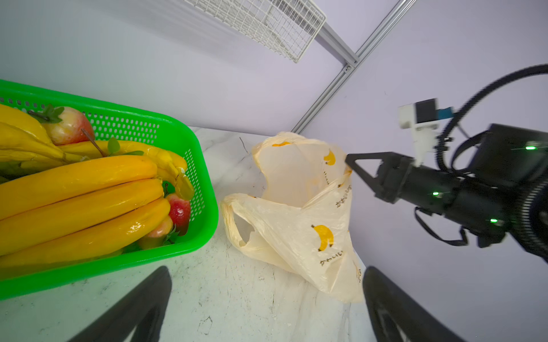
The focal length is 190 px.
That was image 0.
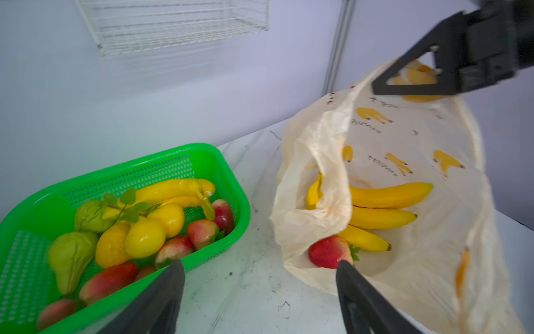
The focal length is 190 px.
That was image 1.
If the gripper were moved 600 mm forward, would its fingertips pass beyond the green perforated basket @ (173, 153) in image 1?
Yep.

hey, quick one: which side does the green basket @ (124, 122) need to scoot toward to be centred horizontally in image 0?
Right.

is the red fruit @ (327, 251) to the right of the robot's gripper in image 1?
Yep.

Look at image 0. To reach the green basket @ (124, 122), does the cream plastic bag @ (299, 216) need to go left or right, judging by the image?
Left.

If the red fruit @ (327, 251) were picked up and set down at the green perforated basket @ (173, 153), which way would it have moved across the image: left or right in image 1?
Left.

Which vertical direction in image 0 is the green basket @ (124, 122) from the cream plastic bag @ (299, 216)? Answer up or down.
Up.

